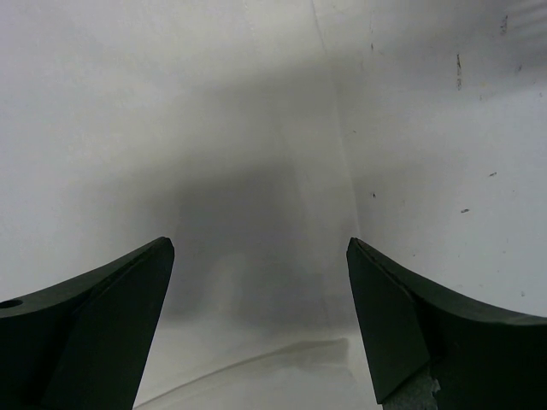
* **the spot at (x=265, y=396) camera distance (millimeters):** 201
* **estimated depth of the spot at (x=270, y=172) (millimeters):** 151
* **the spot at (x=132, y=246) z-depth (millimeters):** 156
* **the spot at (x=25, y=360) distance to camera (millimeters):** 62
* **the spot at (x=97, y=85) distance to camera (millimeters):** 130
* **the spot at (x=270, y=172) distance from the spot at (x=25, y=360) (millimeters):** 110
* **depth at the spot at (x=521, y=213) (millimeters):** 176
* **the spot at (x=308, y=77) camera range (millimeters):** 139
